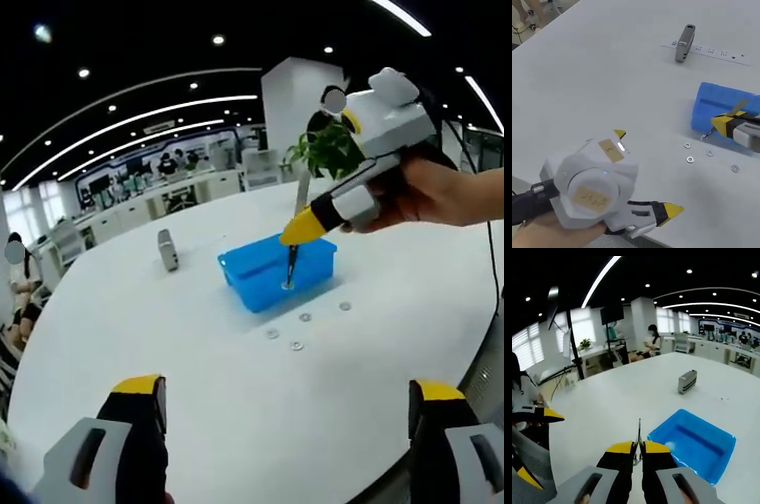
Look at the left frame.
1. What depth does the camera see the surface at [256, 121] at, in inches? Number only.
200.2
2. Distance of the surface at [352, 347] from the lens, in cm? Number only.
21.7
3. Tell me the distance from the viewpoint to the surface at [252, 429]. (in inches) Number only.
6.2
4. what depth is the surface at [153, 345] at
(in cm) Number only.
28.0
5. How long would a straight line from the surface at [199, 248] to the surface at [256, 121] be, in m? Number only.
5.660
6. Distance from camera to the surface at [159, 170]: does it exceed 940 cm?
no
